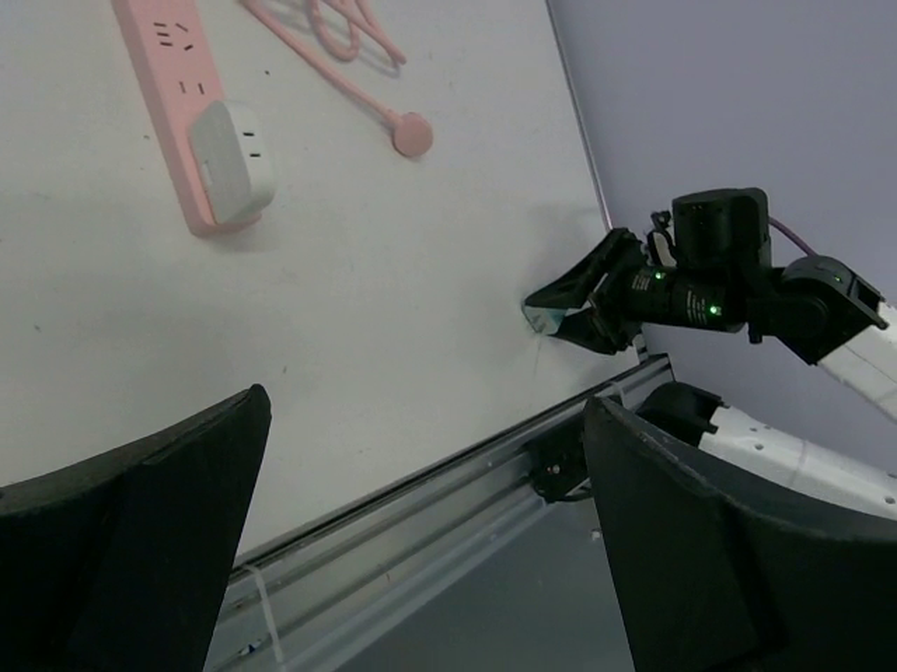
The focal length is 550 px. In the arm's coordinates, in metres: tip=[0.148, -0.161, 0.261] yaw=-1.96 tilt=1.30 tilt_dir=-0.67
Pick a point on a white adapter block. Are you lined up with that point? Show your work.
White adapter block: at (231, 154)
Going straight down, the gripper lands at: (132, 456)
Offset right in the picture ≈ 0.003 m
Offset up in the picture ≈ 0.171 m
Picture right, in the arm's axes = (cos(yaw), sin(yaw)) = (cos(-1.96), sin(-1.96)) = (-0.379, -0.925)
Picture up, in the arm's axes = (-sin(yaw), cos(yaw)) = (0.925, -0.379)
Move = offset right · picture right + offset up · picture up = 0.003 · (-0.379, -0.925) + 0.171 · (0.925, -0.379) = (0.157, -0.068) m
Target = tip + move = (0.148, -0.161) + (0.157, -0.068) = (0.305, -0.229) m
Length of the move = √(0.157² + (-0.068)²) = 0.171 m
Lined up (within 0.02 m)? 0.171 ≥ 0.02, so no
